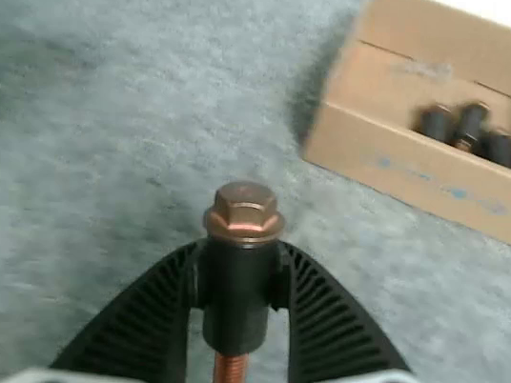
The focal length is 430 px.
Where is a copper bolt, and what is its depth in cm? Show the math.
Position in the image: (243, 211)
Endpoints: (206, 212), (278, 212)
Apparent size = 278 - 206 = 72 px
Actual size ≈ 1.9 cm
Distance from the camera = focal length × actual size / apparent size = 430 × 1.9 / 72 = 11.3 cm
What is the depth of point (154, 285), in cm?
10.3
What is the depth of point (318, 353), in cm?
8.4
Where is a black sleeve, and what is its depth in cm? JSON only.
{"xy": [234, 293], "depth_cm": 11.3}
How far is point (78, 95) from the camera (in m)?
0.276
